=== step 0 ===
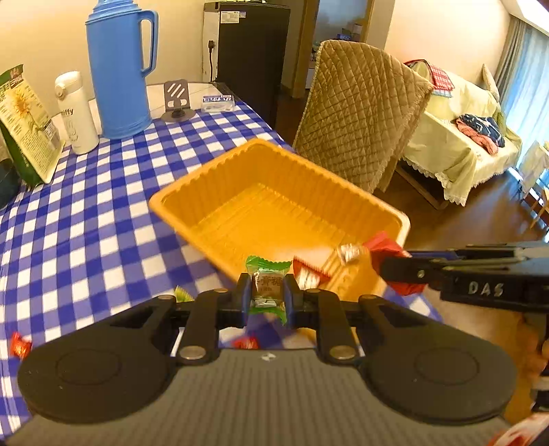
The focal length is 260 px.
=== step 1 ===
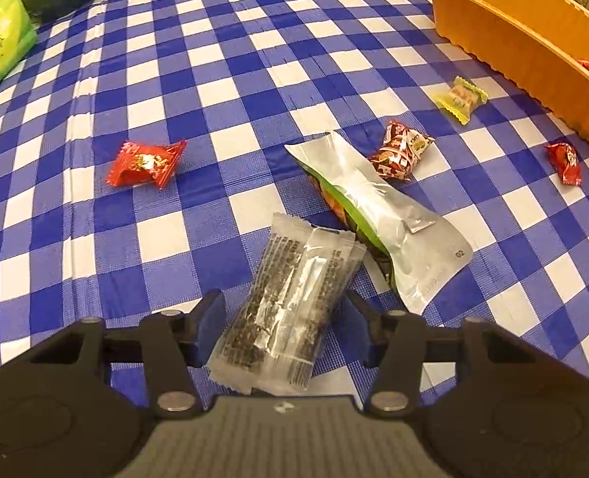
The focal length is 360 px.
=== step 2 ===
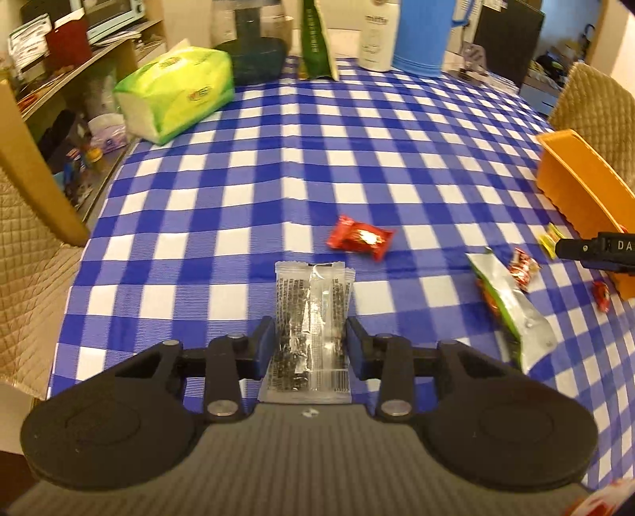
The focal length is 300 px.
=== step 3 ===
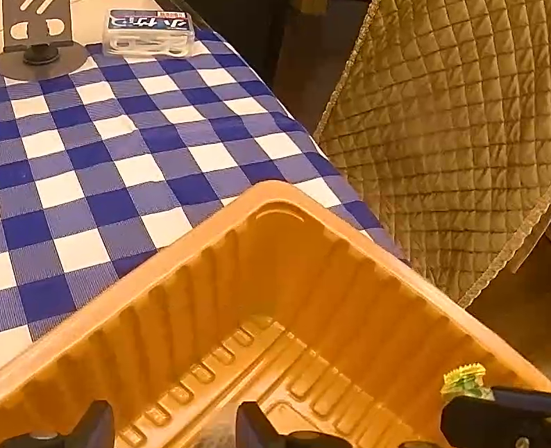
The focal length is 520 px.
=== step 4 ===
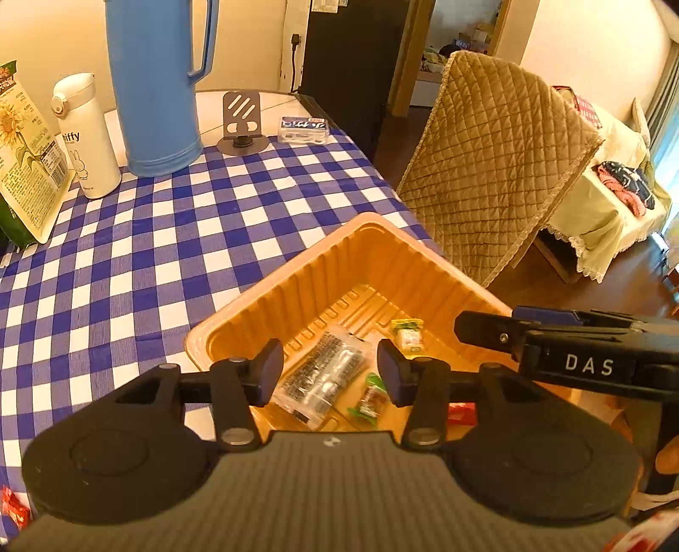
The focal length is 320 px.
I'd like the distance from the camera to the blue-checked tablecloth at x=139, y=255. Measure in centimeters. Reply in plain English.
Maybe 31.6 cm.
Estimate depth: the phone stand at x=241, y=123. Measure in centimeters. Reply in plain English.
Maybe 43.8 cm.
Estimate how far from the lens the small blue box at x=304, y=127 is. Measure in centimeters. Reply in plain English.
The depth is 49.3 cm.
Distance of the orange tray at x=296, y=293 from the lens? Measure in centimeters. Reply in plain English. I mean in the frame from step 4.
I'd estimate 26.0 cm.
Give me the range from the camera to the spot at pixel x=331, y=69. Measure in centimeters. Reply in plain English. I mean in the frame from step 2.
About 42.5 cm.
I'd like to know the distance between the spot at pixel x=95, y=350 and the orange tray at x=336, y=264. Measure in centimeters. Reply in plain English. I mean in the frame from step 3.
I'd say 12.7 cm.
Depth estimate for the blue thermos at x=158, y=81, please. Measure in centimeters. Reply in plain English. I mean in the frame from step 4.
Its depth is about 32.2 cm.
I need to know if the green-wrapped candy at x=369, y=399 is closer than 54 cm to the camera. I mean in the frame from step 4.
yes
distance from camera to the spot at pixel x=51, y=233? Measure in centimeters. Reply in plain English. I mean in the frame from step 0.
I'd say 30.5 cm.
